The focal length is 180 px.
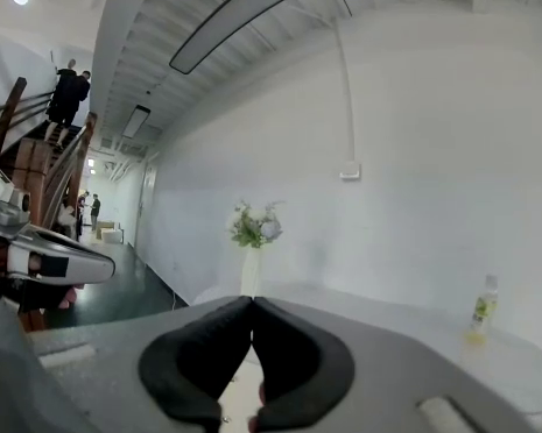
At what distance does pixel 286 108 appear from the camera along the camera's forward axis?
1.109 m

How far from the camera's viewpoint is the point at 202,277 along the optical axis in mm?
1504

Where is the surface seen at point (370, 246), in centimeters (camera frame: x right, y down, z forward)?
(44.8, 13.4, 75.1)

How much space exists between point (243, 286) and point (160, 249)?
2.277 meters

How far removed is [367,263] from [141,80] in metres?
2.946

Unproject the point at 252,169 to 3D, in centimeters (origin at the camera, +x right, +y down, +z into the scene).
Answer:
(-13.2, -34.3, 124.5)

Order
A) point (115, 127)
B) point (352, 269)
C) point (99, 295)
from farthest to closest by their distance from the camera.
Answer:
1. point (115, 127)
2. point (99, 295)
3. point (352, 269)

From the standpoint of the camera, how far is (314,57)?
0.999 m

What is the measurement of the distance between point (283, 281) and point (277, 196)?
1.671 ft

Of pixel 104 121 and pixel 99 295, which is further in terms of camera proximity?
pixel 104 121

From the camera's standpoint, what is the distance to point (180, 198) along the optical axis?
1956 mm

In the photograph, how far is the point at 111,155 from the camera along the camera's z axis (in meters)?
3.486

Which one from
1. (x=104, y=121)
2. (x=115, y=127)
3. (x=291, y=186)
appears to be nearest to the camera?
(x=291, y=186)

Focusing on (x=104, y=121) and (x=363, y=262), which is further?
(x=104, y=121)

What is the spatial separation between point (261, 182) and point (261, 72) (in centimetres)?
106.4

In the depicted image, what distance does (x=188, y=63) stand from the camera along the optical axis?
105.3 centimetres

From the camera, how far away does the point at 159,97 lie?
6.269ft

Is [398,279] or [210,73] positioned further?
[210,73]

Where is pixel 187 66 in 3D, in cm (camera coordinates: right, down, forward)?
(-66.7, -125.4, 108.9)

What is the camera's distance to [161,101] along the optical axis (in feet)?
6.637

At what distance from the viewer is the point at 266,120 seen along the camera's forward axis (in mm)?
1207

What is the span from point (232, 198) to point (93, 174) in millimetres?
6154

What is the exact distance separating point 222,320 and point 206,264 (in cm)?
153.5
